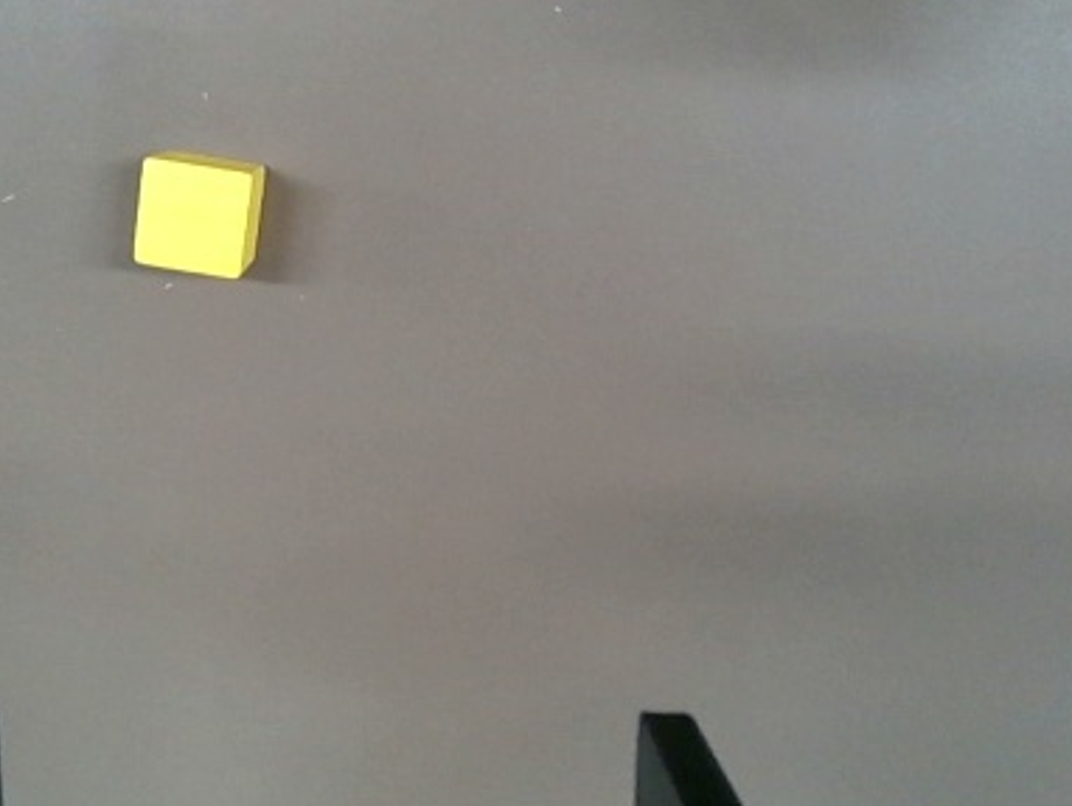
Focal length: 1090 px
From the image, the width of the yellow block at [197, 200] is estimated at 5 cm.
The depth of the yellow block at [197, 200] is 49 cm.
